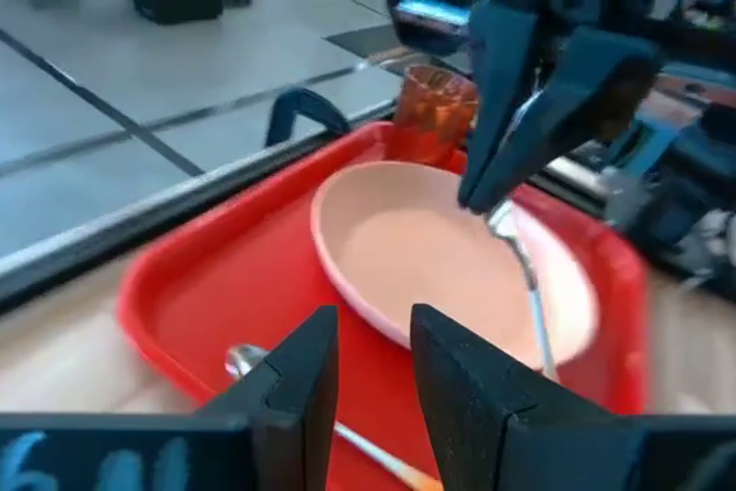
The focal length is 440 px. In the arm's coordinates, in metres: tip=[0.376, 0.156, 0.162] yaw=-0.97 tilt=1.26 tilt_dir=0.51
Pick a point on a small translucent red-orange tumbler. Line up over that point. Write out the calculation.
Small translucent red-orange tumbler: at (435, 98)
Going straight down, the gripper lands: below the picture
Error right in the picture ≈ 0.105 m
Error up in the picture ≈ 0.375 m
Picture right, in the arm's axes = (cos(yaw), sin(yaw)) = (cos(-0.97), sin(-0.97)) = (0.565, -0.825)
Picture up, in the arm's axes = (-sin(yaw), cos(yaw)) = (0.825, 0.565)
Move = error right × picture right + error up × picture up = 0.105 × (0.565, -0.825) + 0.375 × (0.825, 0.565) = (0.369, 0.125) m
New position = tip + move = (0.376, 0.156) + (0.369, 0.125) = (0.745, 0.281) m
Distance to move = √(0.369² + 0.125²) = 0.390 m
Lined up to begin with (within 0.02 m)? 0.390 ≥ 0.02, so no
